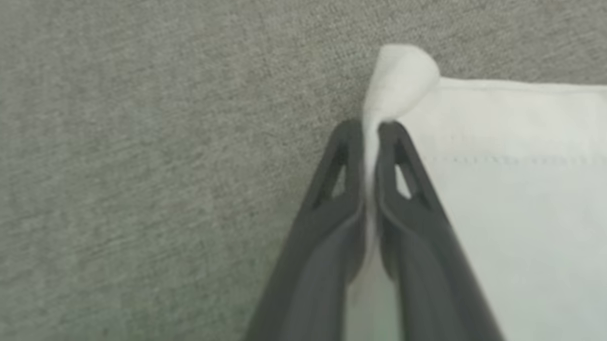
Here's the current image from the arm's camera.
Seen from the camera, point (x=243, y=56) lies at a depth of 12.2 centimeters.
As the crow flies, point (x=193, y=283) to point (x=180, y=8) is 6.9 centimeters.
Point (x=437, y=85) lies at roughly 11.2 centimeters from the camera.
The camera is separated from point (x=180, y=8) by 13.0 centimeters.
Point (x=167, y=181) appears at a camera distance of 11.7 centimeters.
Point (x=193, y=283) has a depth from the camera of 11.0 centimeters.
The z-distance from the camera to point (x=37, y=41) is 13.5 centimeters.
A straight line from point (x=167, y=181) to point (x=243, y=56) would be 3.4 centimeters long.
